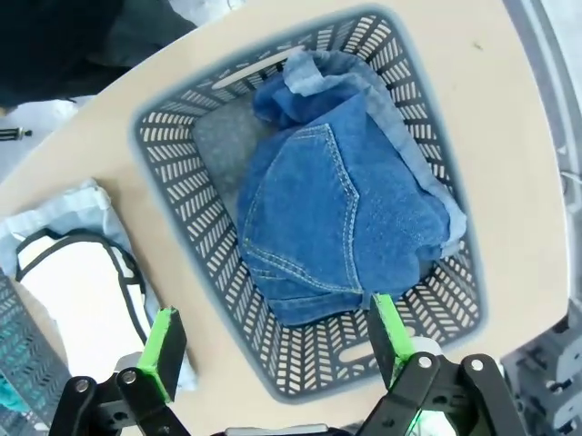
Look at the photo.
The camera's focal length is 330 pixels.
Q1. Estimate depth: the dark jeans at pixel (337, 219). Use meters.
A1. 0.22 m

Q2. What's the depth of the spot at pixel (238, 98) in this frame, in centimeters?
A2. 33 cm

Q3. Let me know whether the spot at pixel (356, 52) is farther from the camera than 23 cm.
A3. Yes

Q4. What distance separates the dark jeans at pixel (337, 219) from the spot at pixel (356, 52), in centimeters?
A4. 19 cm

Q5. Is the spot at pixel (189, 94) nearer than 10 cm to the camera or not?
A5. No

